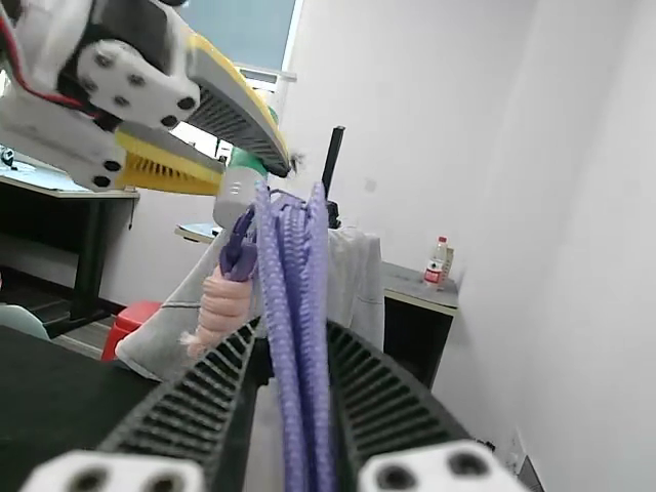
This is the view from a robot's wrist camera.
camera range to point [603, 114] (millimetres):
1247
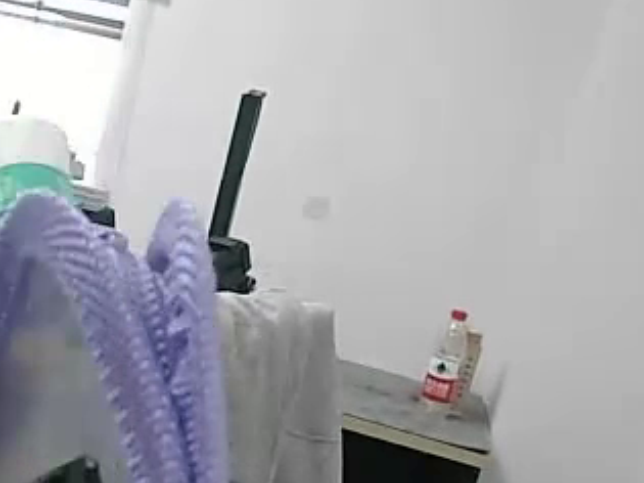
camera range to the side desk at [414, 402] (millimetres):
1691
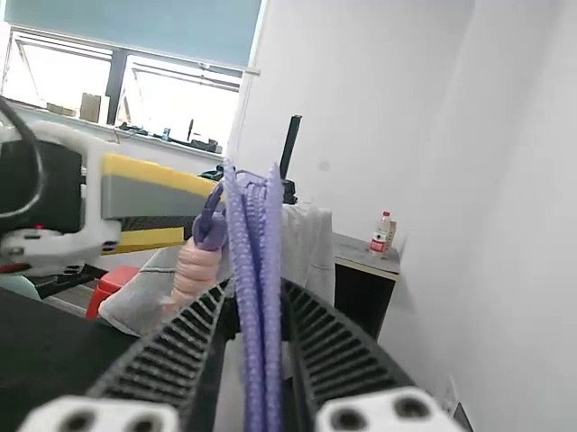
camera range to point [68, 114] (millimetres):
2507
